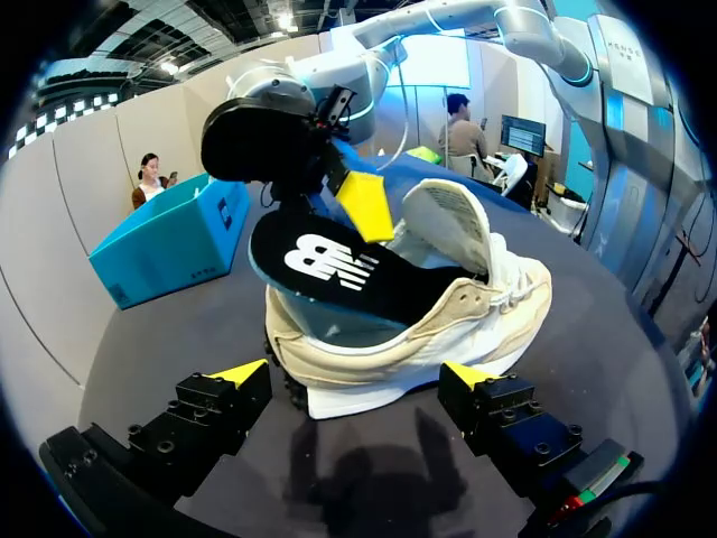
**how far apart the surface at (x=213, y=114) and the surface at (x=263, y=85)
A: 5.8cm
B: 9.0cm**
B

**Work out which of the surface at (x=213, y=114) and the surface at (x=232, y=288) is closer to the camera.
A: the surface at (x=213, y=114)
B: the surface at (x=232, y=288)**
A

**What's the distance from my viewpoint to the surface at (x=186, y=189)?
A: 115.1cm
B: 24.7cm
C: 248.5cm
D: 53.3cm**
D

**How far off is the surface at (x=219, y=331) from whoever took this picture?
A: 26.1cm
B: 14.1cm**
A

**Please tell me the depth of the surface at (x=197, y=254) as seen from the camera.
A: 10.0cm
B: 31.6cm
C: 14.7cm
D: 21.5cm**
B

**I want to know how far the surface at (x=392, y=167) is from the camera.
A: 52.8cm
B: 75.2cm**
B

**distance from camera to the surface at (x=263, y=85)?
A: 16.8cm
B: 29.2cm
C: 88.7cm
D: 50.9cm**
A

